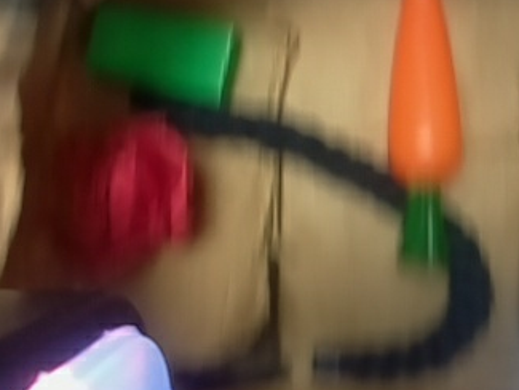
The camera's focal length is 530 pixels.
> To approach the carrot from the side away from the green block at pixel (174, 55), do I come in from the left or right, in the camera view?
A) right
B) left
A)
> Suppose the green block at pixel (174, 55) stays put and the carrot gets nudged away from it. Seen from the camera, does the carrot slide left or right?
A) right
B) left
A)
